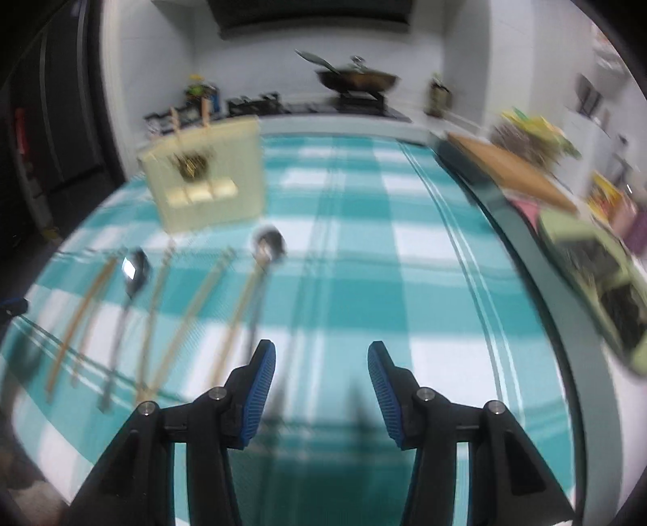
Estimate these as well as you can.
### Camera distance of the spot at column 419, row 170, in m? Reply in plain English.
The camera is separated from the spot at column 419, row 170 by 0.463 m.

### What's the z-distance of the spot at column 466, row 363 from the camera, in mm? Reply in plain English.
In this image, the depth of the spot at column 466, row 363 is roughly 175 mm.

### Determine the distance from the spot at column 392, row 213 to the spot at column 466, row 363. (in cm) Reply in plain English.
The estimated distance from the spot at column 466, row 363 to the spot at column 392, row 213 is 22.9 cm.

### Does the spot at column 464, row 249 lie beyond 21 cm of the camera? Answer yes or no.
yes

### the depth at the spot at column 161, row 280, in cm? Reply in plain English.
The z-distance from the camera to the spot at column 161, row 280 is 24.9 cm.

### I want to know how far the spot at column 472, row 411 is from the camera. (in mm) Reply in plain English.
The spot at column 472, row 411 lies at roughly 65 mm from the camera.

